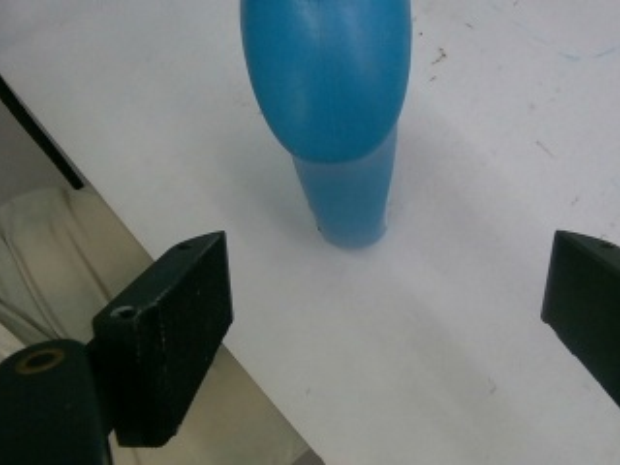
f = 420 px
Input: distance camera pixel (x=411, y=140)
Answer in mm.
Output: Maybe 277 mm.
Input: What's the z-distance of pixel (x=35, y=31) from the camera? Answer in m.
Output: Depth: 0.351 m.
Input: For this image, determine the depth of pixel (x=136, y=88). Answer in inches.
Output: Around 12.7 in.
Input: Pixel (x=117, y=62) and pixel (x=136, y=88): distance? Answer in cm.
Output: That's roughly 2.9 cm.
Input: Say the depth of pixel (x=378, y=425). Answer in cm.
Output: Estimated at 23.8 cm.
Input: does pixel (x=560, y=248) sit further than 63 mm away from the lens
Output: yes
